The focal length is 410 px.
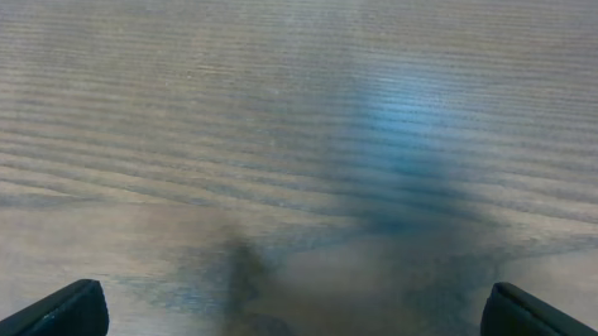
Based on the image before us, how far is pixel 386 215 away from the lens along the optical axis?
185 millimetres

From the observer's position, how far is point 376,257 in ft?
0.582

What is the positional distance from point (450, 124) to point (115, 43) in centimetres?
19.0

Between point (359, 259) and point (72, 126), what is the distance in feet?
0.518

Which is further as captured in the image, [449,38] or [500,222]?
[449,38]

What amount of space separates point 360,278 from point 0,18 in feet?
0.851

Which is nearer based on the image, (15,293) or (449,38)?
(15,293)

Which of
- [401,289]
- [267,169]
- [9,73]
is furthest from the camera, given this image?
[9,73]

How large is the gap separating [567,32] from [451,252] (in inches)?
5.90

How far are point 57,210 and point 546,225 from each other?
22.1 cm

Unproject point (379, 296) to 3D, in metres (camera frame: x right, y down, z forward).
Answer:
(0.033, 0.053, 0.170)

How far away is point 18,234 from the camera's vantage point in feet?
0.602

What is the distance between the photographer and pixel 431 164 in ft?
0.641

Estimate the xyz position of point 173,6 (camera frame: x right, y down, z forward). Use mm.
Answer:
(-76, -98, 243)

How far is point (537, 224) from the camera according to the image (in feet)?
0.598

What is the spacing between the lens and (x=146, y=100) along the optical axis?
0.702 ft

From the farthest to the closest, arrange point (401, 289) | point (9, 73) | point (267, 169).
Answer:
point (9, 73)
point (267, 169)
point (401, 289)

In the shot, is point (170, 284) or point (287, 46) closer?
point (170, 284)

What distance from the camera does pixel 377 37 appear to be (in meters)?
0.230

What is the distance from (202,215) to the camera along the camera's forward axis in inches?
7.34

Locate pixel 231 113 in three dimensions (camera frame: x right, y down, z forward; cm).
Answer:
(-3.4, -2.8, 21.0)

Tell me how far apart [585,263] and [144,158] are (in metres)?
0.203

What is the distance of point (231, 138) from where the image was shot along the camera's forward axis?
20.3 centimetres
